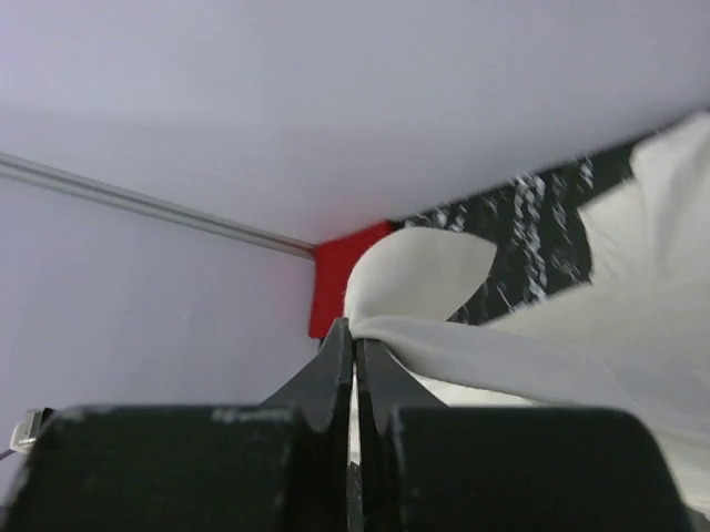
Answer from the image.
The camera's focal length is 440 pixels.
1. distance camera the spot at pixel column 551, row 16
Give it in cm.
35 cm or so.
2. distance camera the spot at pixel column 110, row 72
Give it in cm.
46 cm or so.
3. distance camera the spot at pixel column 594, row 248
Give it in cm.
50 cm or so.
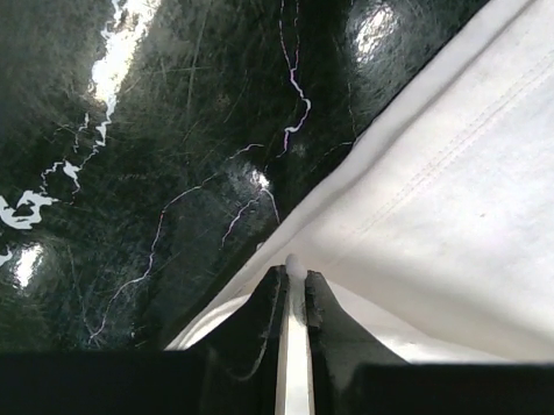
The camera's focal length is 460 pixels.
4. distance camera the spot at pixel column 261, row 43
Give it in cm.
13 cm or so.
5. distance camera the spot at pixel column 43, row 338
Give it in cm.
21 cm or so.
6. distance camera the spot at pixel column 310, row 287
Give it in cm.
13 cm or so.
